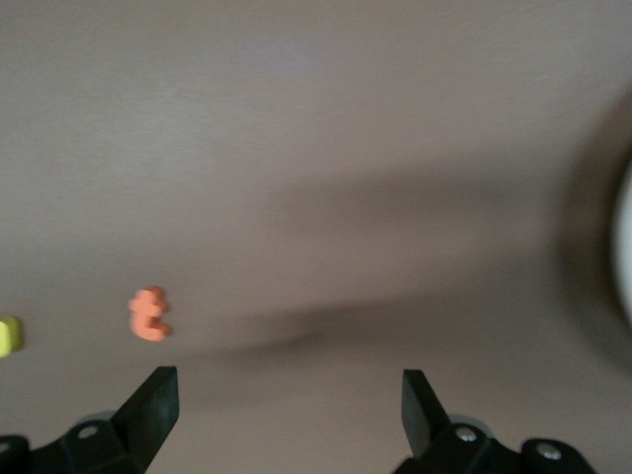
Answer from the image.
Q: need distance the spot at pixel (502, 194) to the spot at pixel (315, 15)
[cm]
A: About 13.2 centimetres
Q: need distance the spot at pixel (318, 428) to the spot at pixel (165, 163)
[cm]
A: About 18.0 centimetres
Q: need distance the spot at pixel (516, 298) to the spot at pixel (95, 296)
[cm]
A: About 24.2 centimetres
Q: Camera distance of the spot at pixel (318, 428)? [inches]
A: About 9.2 inches
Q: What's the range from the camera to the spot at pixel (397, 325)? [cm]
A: About 21.9 centimetres
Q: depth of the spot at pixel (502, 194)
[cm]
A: About 20.1 centimetres
